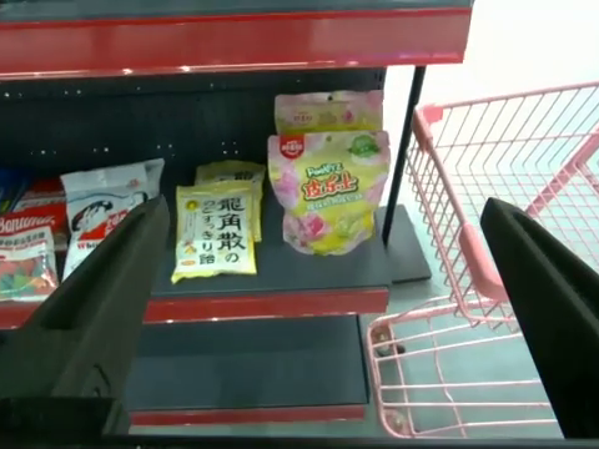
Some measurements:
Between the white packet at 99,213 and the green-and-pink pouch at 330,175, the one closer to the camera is the green-and-pink pouch.
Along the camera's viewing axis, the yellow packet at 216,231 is 66.9 centimetres out.
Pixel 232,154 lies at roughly 78.5 centimetres from the camera.
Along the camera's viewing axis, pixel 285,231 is 66.8 centimetres out.
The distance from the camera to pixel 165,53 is 30.6 centimetres.
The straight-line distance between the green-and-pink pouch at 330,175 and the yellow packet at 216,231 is 21.5 centimetres.
